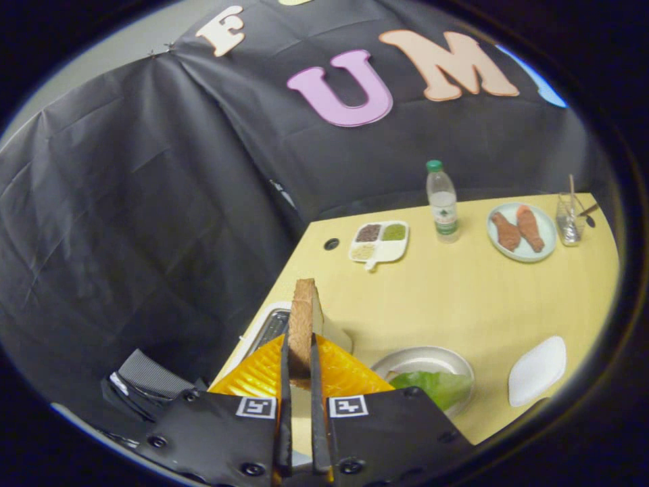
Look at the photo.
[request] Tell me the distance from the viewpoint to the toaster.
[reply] ~33.4 centimetres
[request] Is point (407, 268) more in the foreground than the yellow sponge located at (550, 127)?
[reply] This image doesn't seem to have a yellow sponge in it.
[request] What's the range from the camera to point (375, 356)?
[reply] ~35.8 centimetres
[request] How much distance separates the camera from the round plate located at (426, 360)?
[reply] ~29.7 centimetres
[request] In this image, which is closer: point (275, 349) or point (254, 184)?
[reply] Point (275, 349)
